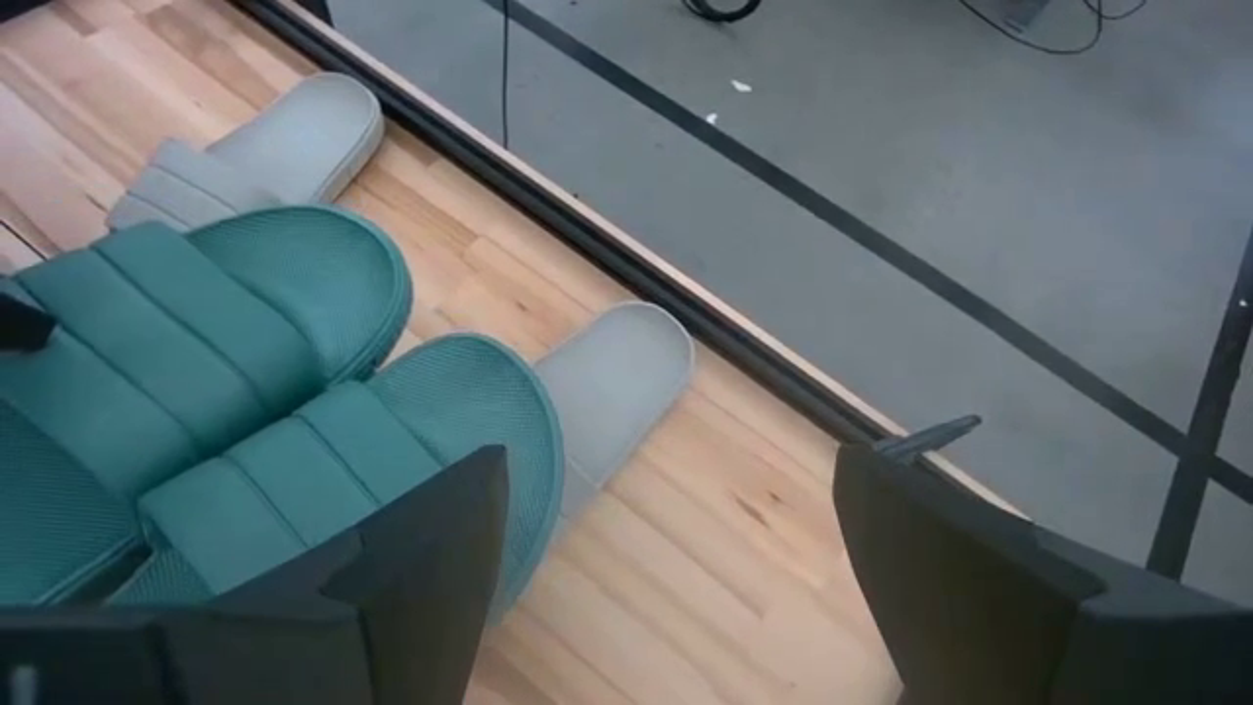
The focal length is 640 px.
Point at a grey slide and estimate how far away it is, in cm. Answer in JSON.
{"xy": [284, 163], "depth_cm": 46.8}
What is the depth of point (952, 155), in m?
1.843
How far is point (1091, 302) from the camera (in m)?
1.678
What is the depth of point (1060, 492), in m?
1.414
